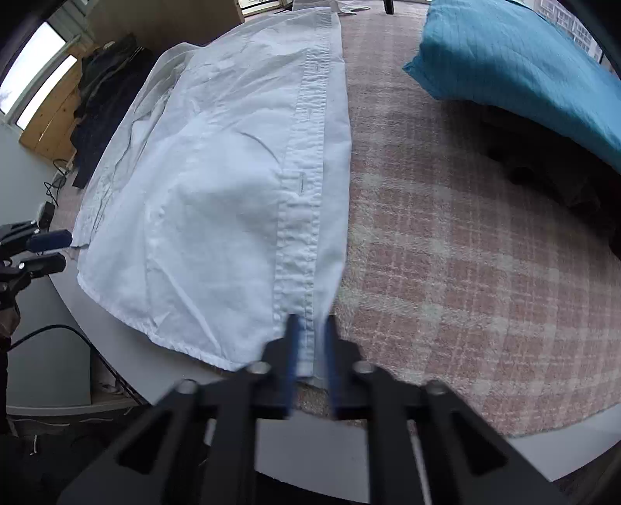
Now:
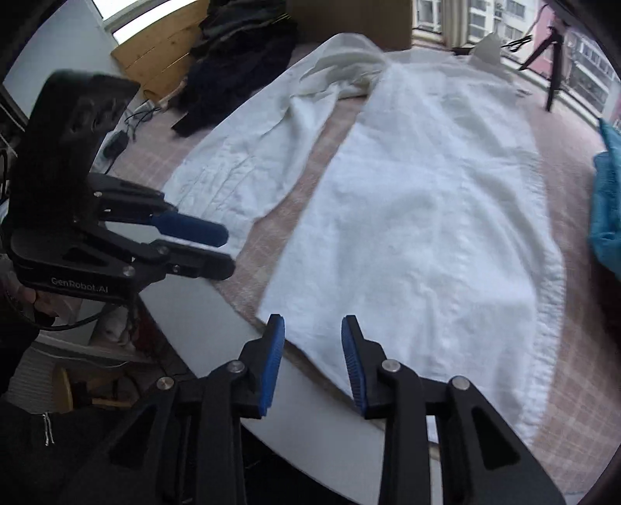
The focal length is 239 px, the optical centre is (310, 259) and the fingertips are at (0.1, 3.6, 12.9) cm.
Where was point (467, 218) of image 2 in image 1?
[203, 144]
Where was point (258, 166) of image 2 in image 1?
[114, 188]
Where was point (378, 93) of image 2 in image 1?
[179, 87]
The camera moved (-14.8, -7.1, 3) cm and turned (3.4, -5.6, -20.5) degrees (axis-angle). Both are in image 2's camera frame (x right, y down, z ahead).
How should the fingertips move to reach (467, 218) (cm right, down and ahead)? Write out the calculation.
Same point in image 1: (203, 144)
Lens distortion: too large to triangulate
Depth ≈ 16.0 cm
Right of the camera ≈ 12.6 cm
Down from the camera ≈ -3.2 cm
Offset = (right, down, depth) − fingertips = (12.6, -3.2, 16.0) − (0.1, 3.6, 12.9) = (12.5, -6.8, 3.1) cm
Between the fingers? no
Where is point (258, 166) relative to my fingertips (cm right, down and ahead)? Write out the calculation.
Same point in image 1: (114, 188)
Lens distortion: too large to triangulate
Depth ≈ 23.3 cm
Right of the camera ≈ -5.4 cm
Down from the camera ≈ -9.7 cm
Offset = (right, down, depth) − fingertips = (-5.4, -9.7, 23.3) − (0.1, 3.6, 12.9) = (-5.5, -13.3, 10.4) cm
Between the fingers? no
